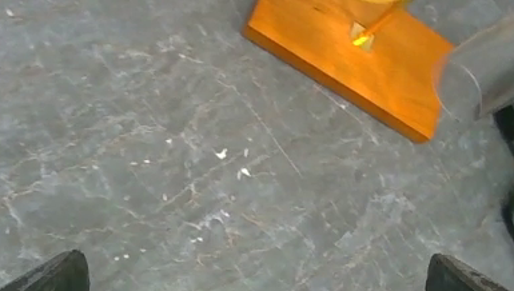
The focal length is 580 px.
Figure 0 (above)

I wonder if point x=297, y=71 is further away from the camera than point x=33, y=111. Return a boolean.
True
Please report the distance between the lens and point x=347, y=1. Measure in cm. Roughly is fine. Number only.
57
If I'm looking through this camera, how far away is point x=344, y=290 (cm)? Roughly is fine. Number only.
50
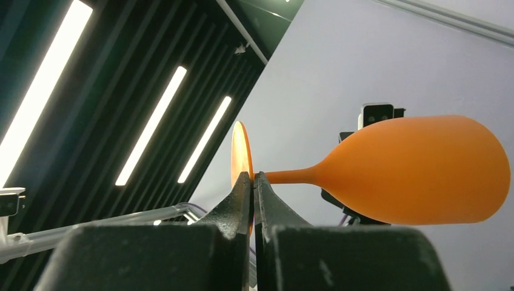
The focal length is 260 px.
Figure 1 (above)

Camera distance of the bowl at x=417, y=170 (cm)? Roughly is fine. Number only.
16
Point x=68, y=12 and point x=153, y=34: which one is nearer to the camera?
point x=68, y=12
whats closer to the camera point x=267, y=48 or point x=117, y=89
point x=117, y=89
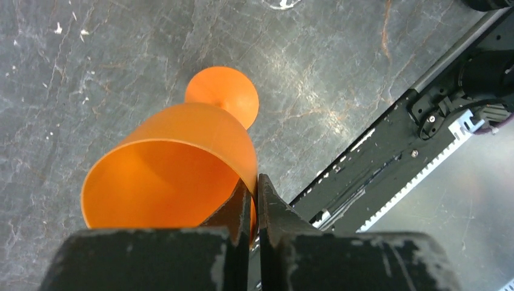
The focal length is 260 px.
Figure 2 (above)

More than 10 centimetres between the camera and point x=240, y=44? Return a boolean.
True
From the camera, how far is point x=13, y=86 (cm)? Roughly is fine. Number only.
29
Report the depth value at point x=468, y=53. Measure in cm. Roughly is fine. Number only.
35
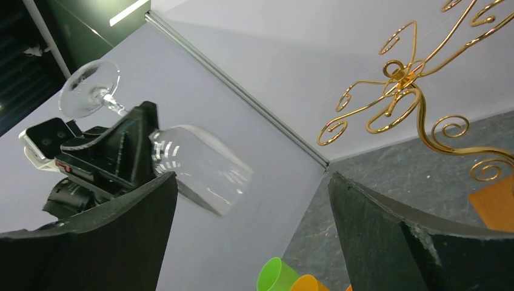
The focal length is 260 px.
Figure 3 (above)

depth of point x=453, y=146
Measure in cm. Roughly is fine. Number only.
60
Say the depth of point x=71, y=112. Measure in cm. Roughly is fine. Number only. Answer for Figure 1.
167
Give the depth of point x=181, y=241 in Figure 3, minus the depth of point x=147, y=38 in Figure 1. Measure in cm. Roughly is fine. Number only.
-95
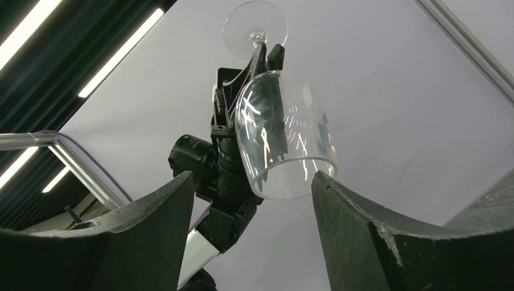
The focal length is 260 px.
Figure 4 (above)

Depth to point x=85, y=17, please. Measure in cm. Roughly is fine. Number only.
197
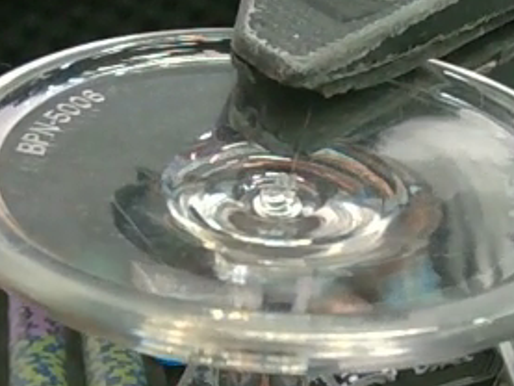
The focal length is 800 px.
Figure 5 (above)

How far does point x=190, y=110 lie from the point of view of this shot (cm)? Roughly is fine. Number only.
10
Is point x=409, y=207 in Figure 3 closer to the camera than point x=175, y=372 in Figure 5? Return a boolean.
True
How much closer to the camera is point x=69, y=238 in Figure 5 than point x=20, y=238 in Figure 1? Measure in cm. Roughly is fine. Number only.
42
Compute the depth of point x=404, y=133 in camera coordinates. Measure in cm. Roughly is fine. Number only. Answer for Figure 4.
72
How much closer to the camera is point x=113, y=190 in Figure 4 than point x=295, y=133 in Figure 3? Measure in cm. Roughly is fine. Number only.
31
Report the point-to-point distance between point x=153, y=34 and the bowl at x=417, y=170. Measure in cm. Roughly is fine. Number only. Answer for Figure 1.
206
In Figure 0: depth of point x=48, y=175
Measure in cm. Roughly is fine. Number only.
43
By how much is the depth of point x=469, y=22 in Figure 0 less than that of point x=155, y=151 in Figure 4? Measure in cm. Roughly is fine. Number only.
10
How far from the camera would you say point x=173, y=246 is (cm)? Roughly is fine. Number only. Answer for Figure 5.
8
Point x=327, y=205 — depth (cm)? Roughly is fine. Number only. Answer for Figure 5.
9
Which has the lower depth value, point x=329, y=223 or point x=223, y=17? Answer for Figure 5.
point x=329, y=223
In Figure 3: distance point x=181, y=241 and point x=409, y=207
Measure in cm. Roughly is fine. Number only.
89
